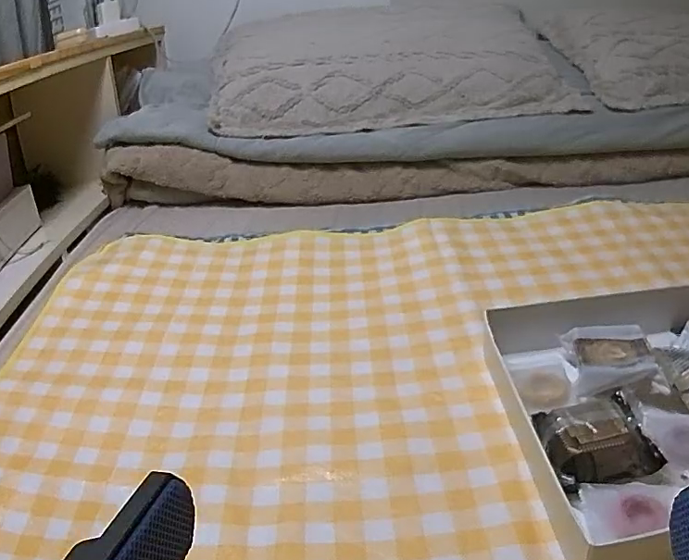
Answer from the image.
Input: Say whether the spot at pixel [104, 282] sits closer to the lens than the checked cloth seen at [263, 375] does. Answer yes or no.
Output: No.
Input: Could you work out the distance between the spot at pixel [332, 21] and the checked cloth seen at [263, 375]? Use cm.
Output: 103.0 cm.
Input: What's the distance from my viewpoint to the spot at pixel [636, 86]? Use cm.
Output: 108.6 cm.
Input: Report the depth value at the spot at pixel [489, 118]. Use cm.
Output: 110.0 cm.
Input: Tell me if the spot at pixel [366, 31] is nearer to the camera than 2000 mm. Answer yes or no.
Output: Yes.
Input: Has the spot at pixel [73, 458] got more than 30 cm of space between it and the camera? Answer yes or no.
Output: Yes.
